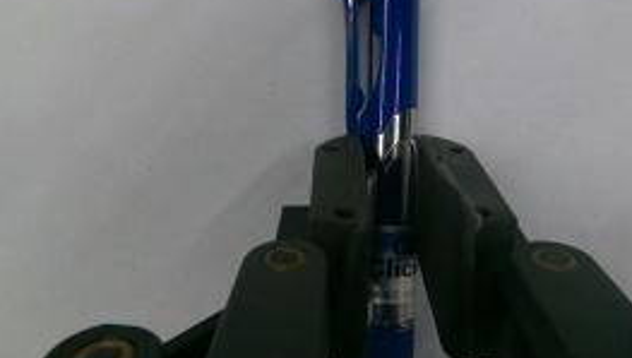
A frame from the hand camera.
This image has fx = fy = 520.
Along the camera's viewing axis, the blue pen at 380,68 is 9.1 cm out.
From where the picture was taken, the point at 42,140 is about 11.8 cm away.
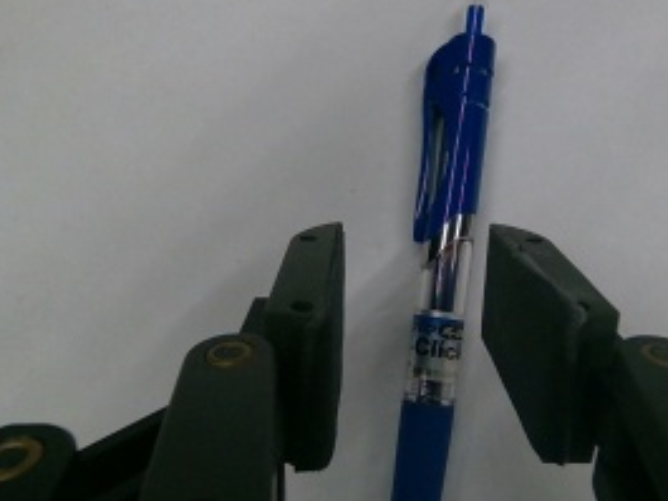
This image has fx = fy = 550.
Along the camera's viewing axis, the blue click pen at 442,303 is 11.0 cm out.
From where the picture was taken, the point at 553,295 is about 7.8 cm away.
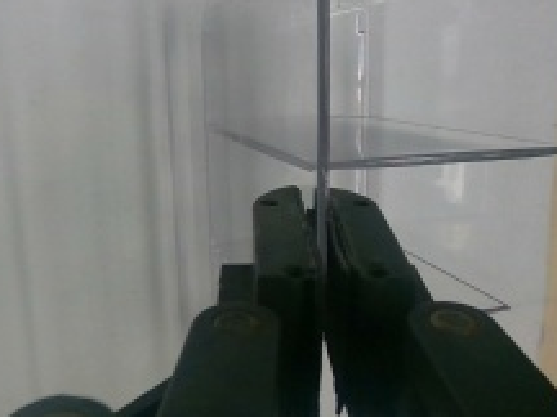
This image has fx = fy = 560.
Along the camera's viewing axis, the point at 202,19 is 19.5 cm out.
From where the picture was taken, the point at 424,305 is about 7.8 cm away.
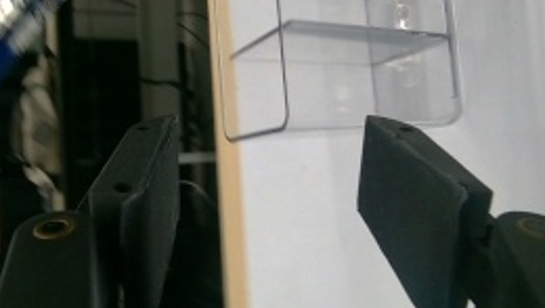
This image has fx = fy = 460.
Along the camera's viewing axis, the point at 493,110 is 21.2 cm out.
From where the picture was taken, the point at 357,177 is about 29.3 cm away.
